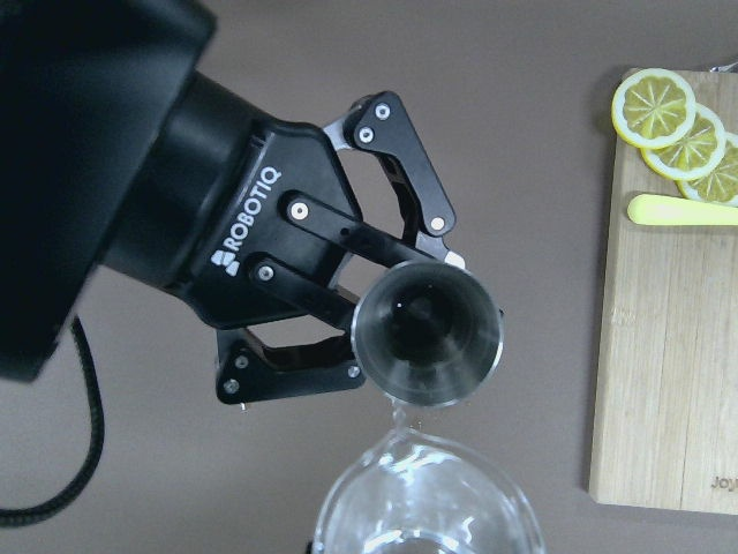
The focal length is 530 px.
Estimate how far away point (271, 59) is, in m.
0.427
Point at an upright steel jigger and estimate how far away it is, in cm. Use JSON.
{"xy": [427, 332], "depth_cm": 20.7}
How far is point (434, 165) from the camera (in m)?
0.421
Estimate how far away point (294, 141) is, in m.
0.178
